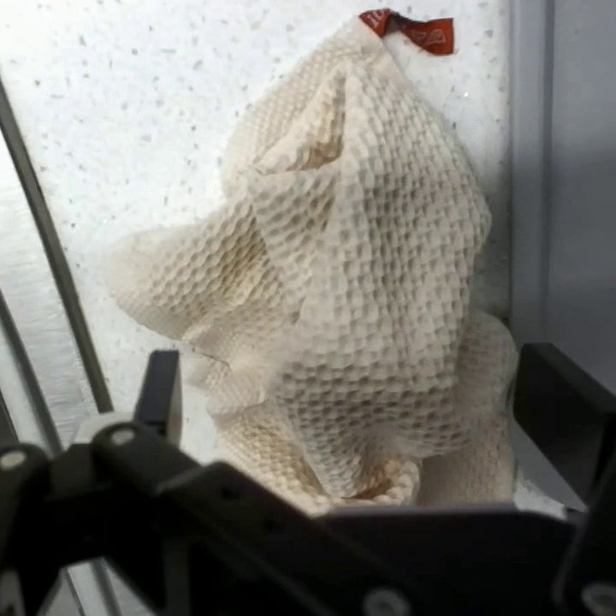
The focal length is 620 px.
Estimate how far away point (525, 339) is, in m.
0.261
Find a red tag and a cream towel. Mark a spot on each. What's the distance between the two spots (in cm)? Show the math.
Red tag: pixel (427, 37), depth ≈ 23.1 cm
Cream towel: pixel (388, 282), depth ≈ 18.4 cm
Offset in the image plane ≈ 9.6 cm
Depth offset = 23.1 - 18.4 = 4.7 cm
Total distance = √(offset in the image plane² + depth offset²) = √(9.6² + 4.7²) = 10.7 cm
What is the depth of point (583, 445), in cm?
13.0
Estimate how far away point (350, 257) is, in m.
0.180
